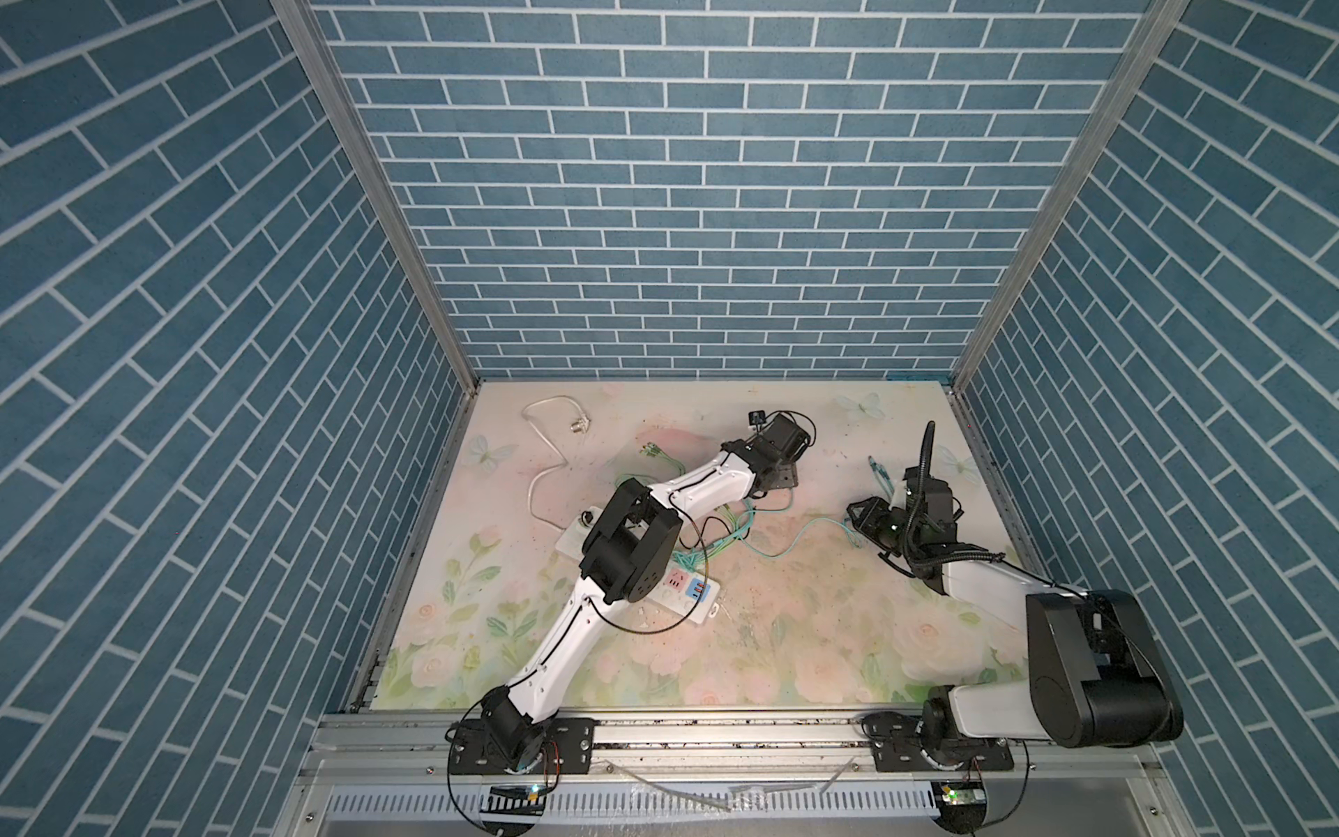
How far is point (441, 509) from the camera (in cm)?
102.1
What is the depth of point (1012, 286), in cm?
105.5
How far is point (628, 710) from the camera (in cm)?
80.5
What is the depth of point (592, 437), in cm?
113.5
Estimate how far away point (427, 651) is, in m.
0.85
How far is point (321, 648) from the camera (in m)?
0.77
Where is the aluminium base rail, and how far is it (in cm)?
(801, 768), 74.4 cm
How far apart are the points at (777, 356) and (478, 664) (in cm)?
87.2
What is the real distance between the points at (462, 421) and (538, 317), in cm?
32.3
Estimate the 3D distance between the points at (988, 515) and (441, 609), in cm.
104.2
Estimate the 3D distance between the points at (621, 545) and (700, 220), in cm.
63.6
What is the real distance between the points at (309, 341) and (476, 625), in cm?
51.7
